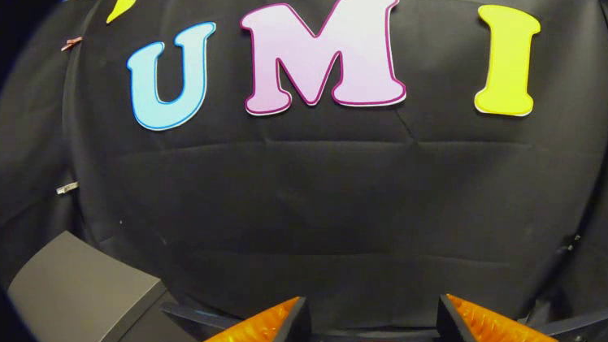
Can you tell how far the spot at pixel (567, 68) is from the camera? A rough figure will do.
It's 37 centimetres away.

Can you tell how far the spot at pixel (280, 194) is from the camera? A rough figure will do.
It's 67 centimetres away.

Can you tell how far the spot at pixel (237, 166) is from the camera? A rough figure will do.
It's 68 centimetres away.

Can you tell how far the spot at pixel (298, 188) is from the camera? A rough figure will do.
It's 65 centimetres away.

